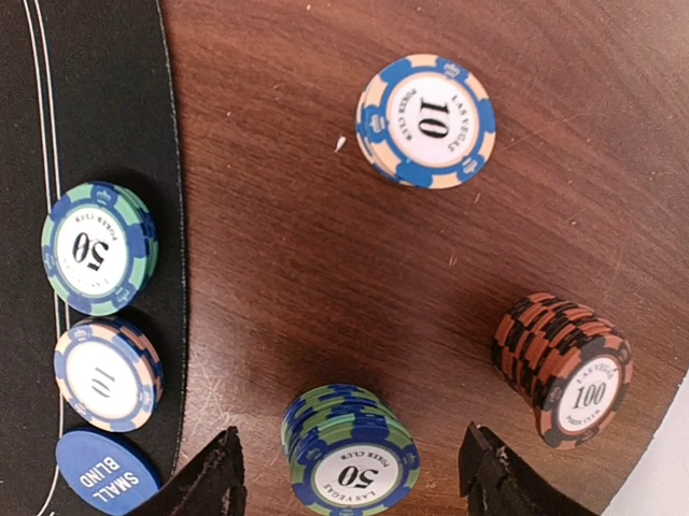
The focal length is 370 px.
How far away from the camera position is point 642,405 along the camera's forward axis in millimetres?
150

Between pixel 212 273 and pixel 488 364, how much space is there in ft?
0.340

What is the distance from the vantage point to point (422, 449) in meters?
0.129

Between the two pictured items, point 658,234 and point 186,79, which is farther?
point 658,234

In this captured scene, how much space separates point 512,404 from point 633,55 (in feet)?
0.571

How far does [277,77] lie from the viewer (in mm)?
104

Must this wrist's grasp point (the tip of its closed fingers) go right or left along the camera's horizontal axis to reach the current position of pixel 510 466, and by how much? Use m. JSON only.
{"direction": "right", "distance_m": 0.035}

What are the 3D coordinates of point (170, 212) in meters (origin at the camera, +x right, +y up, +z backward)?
(-0.055, 0.013, -0.103)

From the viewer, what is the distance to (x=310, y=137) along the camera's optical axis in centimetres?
10.8

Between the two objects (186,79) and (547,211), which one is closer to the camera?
(186,79)

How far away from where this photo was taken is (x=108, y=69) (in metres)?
0.092

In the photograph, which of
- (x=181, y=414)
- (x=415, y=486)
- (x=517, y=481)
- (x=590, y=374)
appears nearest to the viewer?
(x=517, y=481)

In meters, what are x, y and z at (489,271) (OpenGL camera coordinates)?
(0.049, -0.006, -0.122)

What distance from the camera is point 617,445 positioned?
0.496 ft

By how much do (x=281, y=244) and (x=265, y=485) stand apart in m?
0.095

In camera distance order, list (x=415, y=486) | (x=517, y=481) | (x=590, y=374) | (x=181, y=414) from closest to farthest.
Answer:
(x=517, y=481) → (x=590, y=374) → (x=181, y=414) → (x=415, y=486)

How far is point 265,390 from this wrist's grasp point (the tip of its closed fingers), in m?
0.040

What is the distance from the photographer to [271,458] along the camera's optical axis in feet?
0.395

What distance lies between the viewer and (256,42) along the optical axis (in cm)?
10.1

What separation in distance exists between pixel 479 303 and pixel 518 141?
0.060m

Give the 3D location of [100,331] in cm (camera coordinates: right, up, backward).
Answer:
(-7.7, -2.3, -9.3)

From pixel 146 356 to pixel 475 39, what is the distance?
0.508 ft

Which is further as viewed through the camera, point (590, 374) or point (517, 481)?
point (590, 374)

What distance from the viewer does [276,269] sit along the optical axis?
0.112m

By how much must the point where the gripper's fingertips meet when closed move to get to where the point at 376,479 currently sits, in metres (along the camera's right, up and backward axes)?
(0.006, -0.014, -0.005)

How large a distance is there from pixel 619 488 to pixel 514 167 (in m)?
0.226

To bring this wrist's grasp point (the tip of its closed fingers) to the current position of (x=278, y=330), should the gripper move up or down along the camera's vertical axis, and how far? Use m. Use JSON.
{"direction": "up", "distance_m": 0.030}
